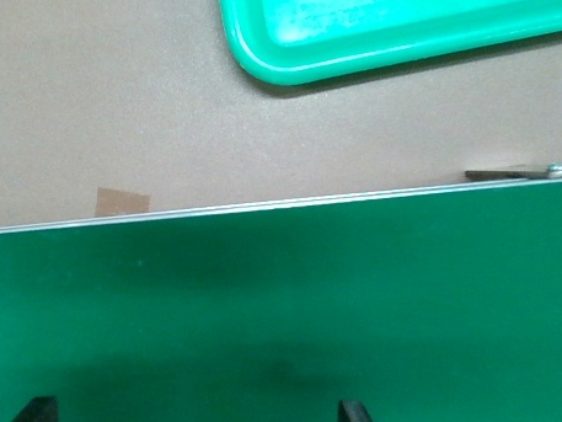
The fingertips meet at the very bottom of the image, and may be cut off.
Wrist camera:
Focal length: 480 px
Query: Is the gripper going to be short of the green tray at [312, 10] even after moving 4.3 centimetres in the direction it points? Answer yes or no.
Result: yes
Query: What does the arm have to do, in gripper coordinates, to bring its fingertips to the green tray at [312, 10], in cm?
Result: right: 5.3 centimetres, up: 16.7 centimetres, forward: 9.9 centimetres
